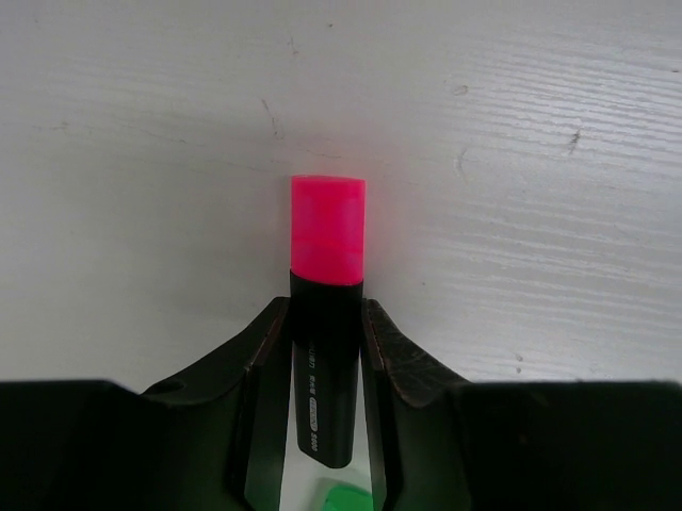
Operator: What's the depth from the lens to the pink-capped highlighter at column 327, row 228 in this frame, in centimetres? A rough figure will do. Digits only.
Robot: 13
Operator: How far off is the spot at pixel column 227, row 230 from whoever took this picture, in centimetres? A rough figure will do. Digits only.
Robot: 15
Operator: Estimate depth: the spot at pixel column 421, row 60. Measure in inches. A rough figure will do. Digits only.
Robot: 5
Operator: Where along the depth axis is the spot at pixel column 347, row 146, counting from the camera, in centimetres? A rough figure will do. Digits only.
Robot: 14
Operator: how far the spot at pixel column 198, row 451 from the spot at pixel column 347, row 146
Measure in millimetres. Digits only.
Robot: 108
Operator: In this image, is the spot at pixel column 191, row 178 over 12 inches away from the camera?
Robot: no
